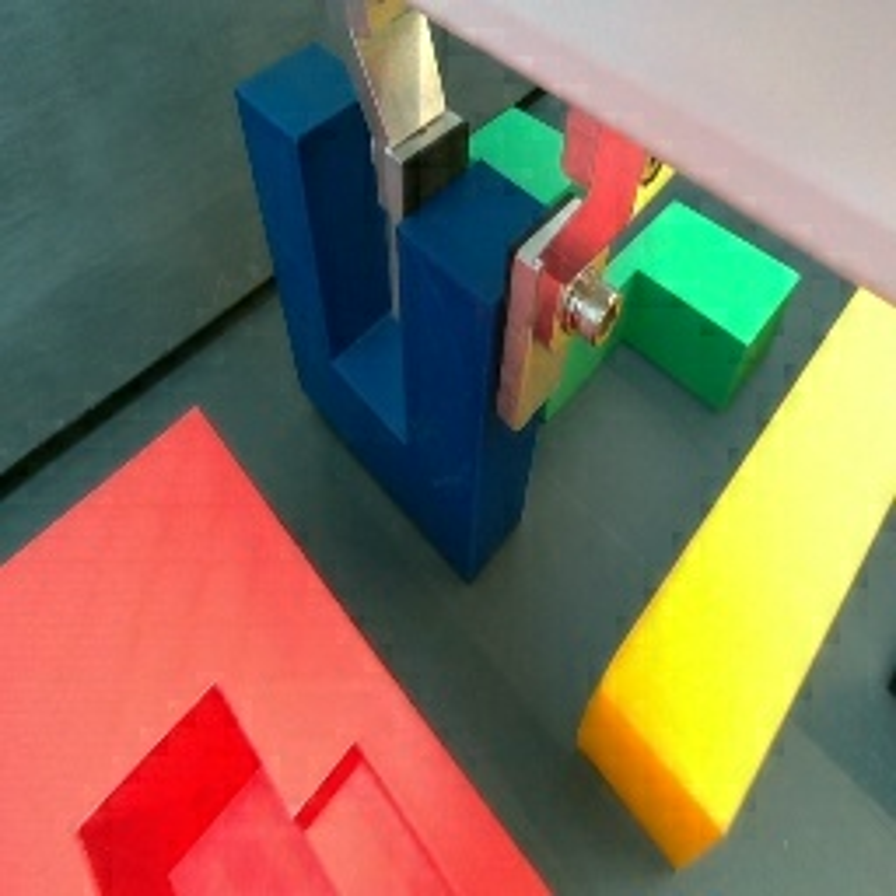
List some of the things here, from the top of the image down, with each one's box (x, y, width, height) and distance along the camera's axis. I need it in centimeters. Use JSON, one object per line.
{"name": "green block", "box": [469, 108, 101, 98], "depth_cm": 27.9}
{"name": "green block", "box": [606, 203, 192, 207], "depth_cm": 21.6}
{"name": "yellow rectangular block", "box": [578, 290, 318, 578], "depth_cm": 13.8}
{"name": "green block", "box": [542, 329, 78, 91], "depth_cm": 23.1}
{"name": "red board with cutouts", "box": [0, 413, 546, 483], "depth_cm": 12.6}

